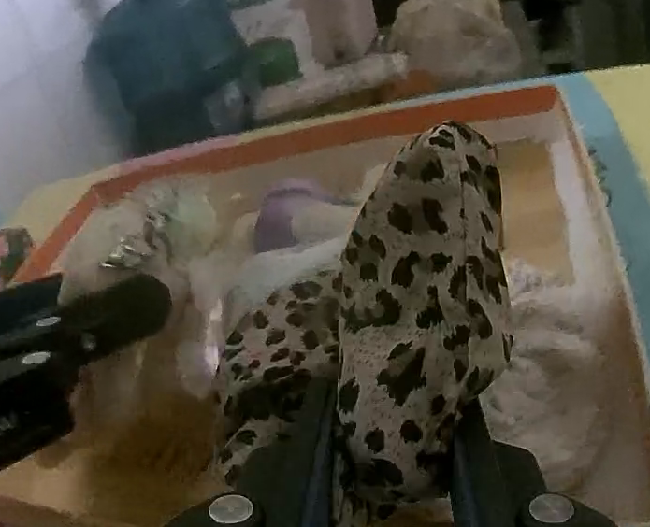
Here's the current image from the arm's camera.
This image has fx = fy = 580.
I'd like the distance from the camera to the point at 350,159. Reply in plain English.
I'd say 31.1 centimetres.

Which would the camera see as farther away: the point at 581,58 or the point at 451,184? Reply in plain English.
The point at 581,58.

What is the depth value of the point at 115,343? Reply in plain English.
It's about 15.8 centimetres away.

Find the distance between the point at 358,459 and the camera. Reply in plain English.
Approximately 9.9 centimetres.

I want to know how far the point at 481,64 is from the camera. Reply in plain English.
93.9 centimetres or so.

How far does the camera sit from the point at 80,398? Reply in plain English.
Depth: 17.3 centimetres.

